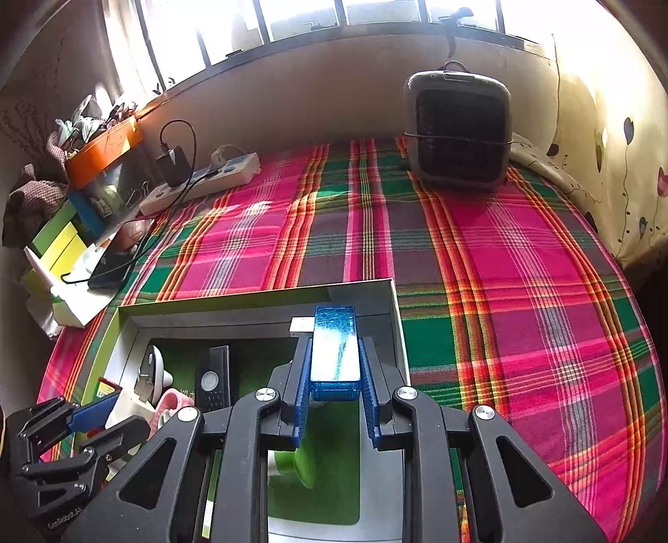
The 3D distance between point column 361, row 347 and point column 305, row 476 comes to 6.6 centimeters.
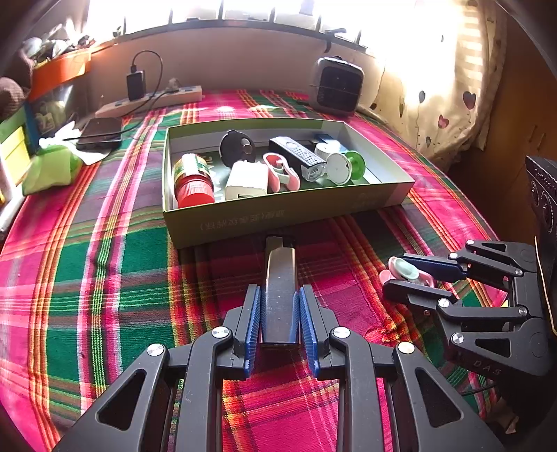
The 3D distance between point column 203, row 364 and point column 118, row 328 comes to 8.2 centimeters.
